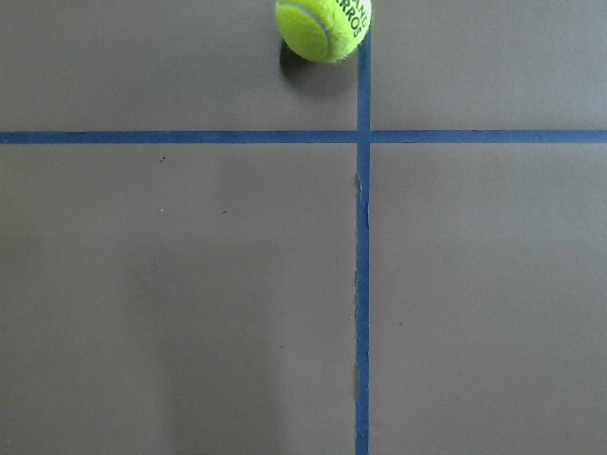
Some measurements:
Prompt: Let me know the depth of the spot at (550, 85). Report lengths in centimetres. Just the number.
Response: 34.4

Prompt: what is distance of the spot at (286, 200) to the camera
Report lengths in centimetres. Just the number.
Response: 34.9

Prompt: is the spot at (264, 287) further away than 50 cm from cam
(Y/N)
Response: N

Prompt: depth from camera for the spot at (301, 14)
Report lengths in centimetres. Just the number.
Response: 29.2

